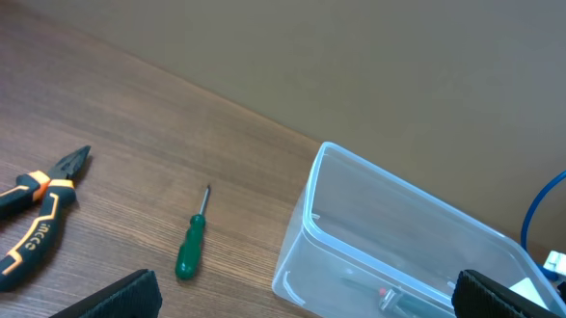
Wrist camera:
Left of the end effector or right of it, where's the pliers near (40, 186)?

Left.

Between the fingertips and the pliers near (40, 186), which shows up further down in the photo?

The fingertips.

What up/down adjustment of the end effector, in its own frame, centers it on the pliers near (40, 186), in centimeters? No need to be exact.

5 cm down.

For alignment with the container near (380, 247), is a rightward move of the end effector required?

Yes.

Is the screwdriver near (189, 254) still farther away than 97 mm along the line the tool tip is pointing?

Yes.

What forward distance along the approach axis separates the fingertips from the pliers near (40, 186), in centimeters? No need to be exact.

15 cm.

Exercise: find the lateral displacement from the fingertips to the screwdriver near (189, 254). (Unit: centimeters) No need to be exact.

10 cm to the left.

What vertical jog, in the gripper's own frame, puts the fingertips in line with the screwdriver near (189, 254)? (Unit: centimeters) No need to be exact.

11 cm down.

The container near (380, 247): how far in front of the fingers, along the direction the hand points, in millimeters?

278 mm.

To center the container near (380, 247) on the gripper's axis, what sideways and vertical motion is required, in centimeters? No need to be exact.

10 cm to the right / 21 cm down.

